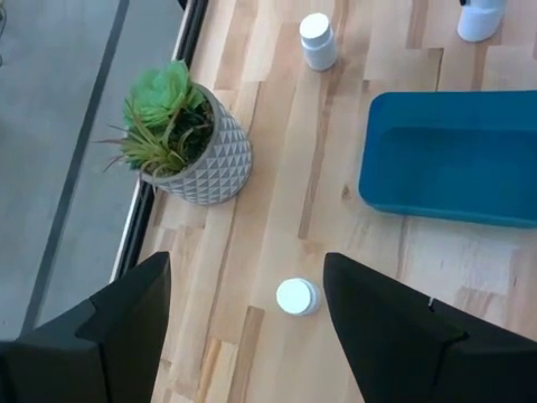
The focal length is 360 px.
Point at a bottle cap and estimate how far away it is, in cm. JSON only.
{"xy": [316, 28], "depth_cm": 44.6}
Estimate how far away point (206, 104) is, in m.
0.408
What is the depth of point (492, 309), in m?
0.366
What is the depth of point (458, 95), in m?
0.371
